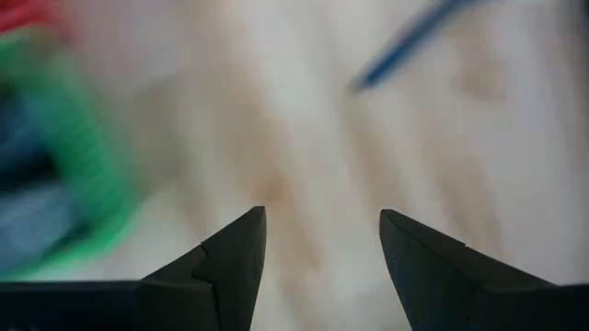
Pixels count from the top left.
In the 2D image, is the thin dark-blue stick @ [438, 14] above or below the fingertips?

above

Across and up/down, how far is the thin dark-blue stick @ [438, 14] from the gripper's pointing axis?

8.9cm to the right and 8.7cm up

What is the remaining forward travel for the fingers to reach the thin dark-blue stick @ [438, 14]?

approx. 13.6cm

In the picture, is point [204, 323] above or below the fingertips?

below

